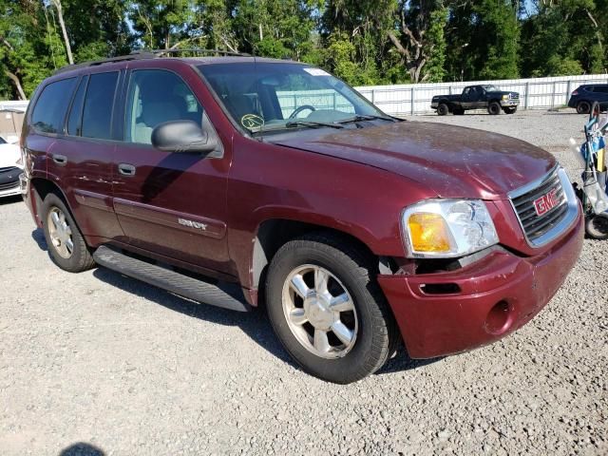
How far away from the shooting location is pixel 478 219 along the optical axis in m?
2.62

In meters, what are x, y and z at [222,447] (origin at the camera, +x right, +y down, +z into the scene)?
(-0.40, 1.09, 2.67)

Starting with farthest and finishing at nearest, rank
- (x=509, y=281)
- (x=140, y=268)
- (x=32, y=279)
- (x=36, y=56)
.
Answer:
(x=36, y=56) → (x=32, y=279) → (x=140, y=268) → (x=509, y=281)

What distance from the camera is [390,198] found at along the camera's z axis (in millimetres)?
2633

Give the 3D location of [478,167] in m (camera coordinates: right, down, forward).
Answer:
(0.93, -0.32, 2.85)

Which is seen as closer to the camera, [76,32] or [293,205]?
[293,205]

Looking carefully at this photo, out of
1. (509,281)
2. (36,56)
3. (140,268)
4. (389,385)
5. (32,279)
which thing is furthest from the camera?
(36,56)

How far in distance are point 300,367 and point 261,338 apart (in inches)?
21.5

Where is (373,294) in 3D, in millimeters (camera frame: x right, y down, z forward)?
(362, 347, 2785)

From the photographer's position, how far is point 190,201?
354 centimetres

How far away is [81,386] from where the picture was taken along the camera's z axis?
3299mm

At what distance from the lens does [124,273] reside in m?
4.27

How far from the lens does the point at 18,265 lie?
5.73 m

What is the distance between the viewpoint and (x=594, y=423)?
2.64 metres

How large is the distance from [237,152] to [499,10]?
4726 centimetres

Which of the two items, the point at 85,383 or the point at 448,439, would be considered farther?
the point at 85,383

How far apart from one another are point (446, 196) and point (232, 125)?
57.5 inches

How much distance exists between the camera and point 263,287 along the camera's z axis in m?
3.39

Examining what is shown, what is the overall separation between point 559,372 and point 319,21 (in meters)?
50.1

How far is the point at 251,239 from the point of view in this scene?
10.7ft

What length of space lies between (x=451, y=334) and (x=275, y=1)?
47.0 meters

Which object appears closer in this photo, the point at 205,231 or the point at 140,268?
the point at 205,231

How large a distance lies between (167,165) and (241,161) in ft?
2.23
